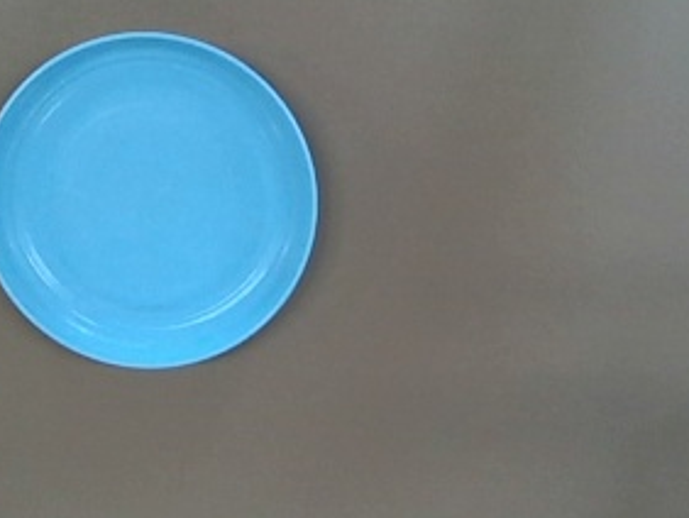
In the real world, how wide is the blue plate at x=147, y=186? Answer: 0.199 m
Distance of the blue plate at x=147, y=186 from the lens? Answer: 0.565 m
